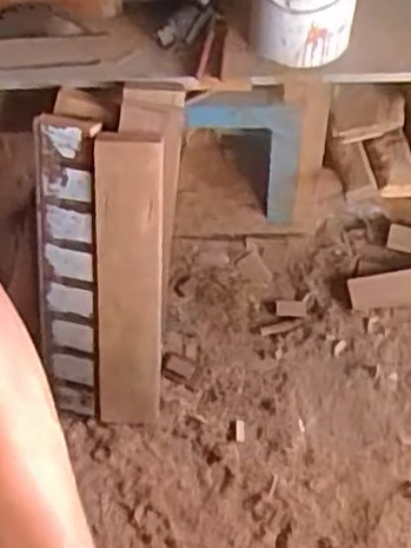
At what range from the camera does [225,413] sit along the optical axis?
1.635 meters

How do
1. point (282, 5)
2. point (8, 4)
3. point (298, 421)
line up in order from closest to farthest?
point (282, 5) < point (8, 4) < point (298, 421)

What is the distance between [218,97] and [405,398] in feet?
2.358

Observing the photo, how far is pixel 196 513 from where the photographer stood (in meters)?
1.484

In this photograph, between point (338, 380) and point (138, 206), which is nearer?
point (138, 206)

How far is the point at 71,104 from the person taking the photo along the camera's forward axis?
4.451 feet

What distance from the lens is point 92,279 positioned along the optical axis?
143.5 centimetres

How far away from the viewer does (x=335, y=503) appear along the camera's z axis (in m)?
1.517

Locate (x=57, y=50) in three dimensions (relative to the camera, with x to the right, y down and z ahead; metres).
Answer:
(-0.277, -0.418, 1.453)

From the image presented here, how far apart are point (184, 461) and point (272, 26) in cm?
83.0

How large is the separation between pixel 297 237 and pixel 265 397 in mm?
392

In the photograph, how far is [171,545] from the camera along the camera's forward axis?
1.452m

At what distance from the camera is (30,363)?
47.7 centimetres

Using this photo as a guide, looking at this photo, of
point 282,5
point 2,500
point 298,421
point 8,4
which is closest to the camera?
point 2,500

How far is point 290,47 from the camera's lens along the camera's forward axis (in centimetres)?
135.2

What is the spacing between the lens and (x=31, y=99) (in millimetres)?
1383

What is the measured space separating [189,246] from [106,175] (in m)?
0.525

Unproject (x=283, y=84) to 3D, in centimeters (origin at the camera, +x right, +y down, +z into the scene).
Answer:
(13.6, -33.7, 141.9)

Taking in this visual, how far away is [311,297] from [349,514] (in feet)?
1.565

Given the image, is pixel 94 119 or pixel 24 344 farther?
pixel 94 119

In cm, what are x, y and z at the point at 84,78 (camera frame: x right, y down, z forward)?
(-22.0, -35.5, 141.6)

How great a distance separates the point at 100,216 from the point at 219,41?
0.370 meters

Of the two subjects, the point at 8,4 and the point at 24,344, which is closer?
the point at 24,344
